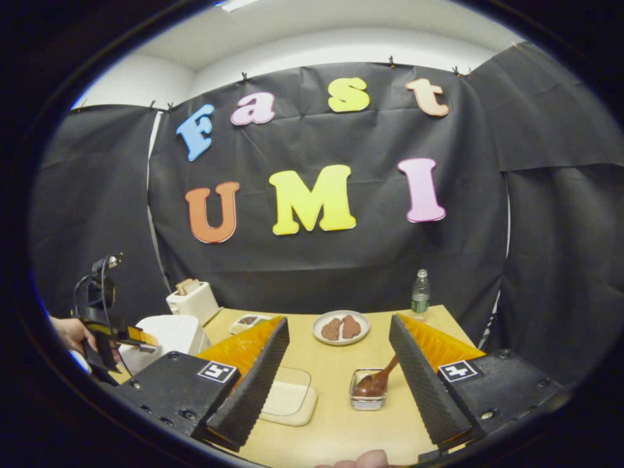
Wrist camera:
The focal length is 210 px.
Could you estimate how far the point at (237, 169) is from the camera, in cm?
89.8
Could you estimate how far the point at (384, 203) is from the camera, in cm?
81.0
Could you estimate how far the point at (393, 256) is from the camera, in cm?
80.4
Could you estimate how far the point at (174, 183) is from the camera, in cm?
92.1
